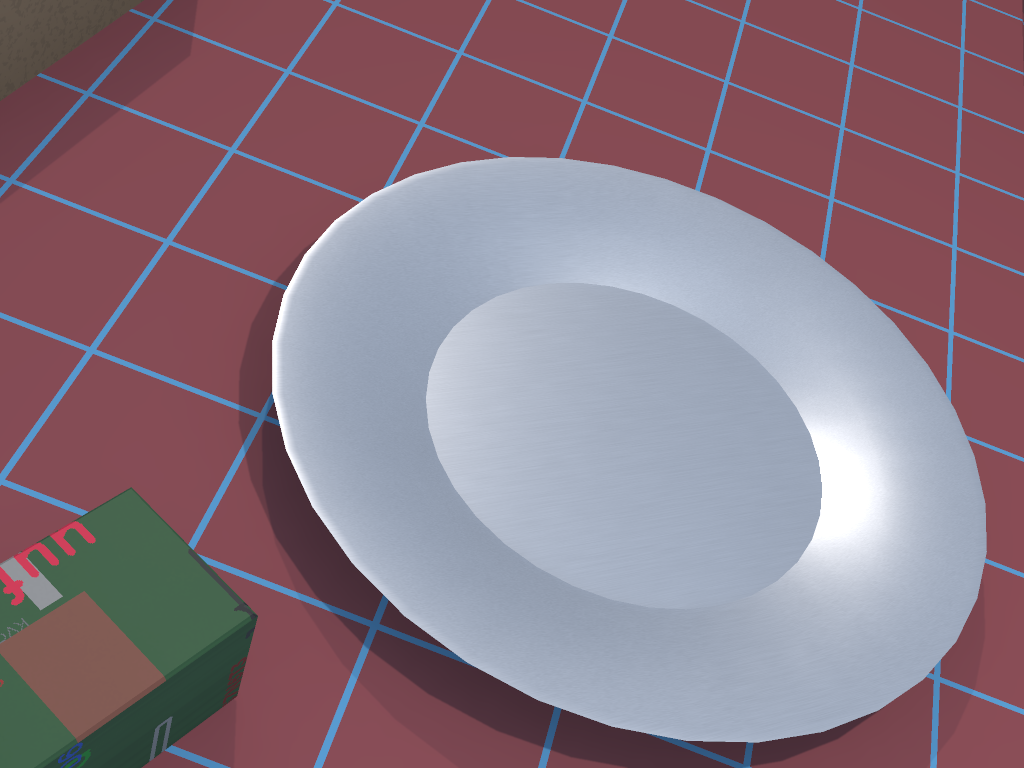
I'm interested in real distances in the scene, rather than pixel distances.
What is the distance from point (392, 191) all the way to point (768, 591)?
0.172 meters

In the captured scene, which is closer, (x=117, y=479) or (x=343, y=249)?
(x=117, y=479)

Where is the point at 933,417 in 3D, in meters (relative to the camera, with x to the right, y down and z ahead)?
(0.135, 0.011, 0.452)

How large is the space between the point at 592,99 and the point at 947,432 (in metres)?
0.193

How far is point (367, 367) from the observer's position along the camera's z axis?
40.7 centimetres

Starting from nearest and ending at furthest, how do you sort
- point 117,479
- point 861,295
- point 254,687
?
point 254,687, point 117,479, point 861,295

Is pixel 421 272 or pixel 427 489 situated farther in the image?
pixel 421 272

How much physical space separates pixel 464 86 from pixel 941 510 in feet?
0.772

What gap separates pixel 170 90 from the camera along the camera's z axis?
482 millimetres

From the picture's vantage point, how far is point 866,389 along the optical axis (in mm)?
459

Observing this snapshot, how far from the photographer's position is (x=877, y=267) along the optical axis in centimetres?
52.5

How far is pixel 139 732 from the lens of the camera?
30.4 centimetres

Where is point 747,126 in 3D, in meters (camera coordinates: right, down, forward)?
(0.095, -0.103, 0.564)

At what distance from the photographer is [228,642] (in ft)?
1.015

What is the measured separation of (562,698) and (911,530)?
0.137 metres

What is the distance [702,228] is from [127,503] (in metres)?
0.241

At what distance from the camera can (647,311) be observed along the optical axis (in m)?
0.467

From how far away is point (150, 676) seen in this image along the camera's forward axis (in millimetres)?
295

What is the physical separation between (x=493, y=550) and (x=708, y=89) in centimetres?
26.8

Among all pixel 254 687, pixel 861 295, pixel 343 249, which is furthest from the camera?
pixel 861 295

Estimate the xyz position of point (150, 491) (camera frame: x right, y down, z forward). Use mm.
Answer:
(-95, 28, 371)

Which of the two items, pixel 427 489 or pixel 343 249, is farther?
pixel 343 249

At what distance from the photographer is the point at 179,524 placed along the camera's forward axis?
0.367 meters
